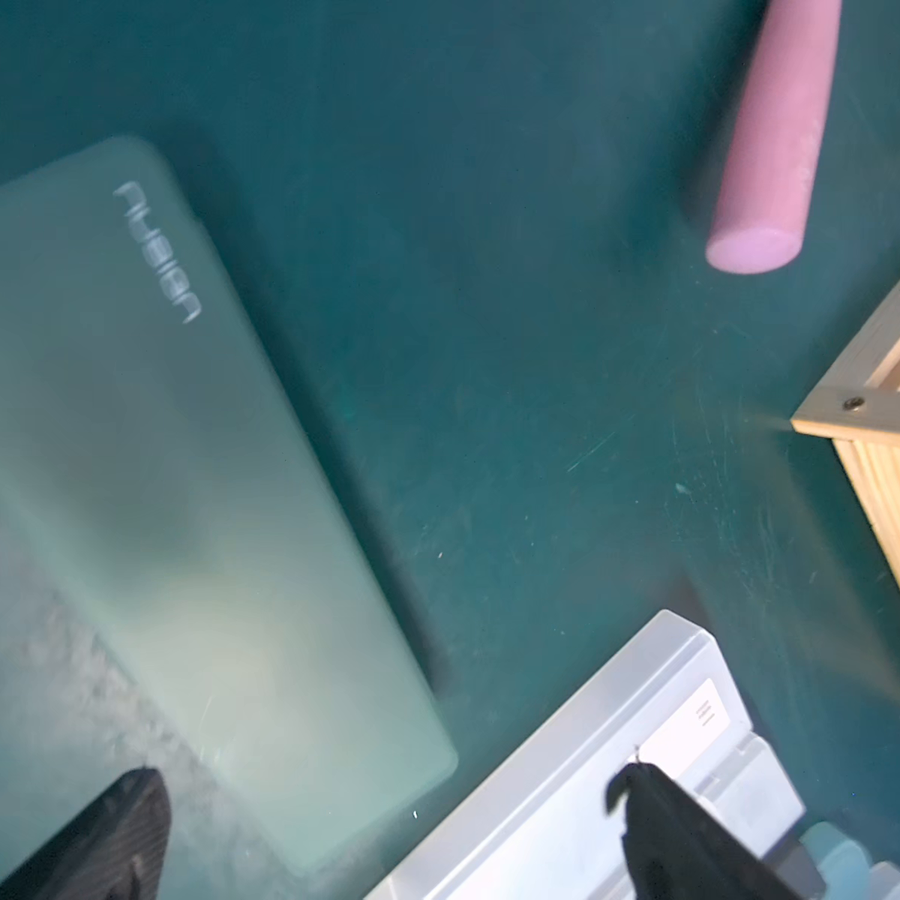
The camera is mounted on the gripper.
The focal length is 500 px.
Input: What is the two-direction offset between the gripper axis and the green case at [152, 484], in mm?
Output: left by 61; up by 29
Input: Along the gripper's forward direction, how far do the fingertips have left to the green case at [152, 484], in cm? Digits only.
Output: 5.0
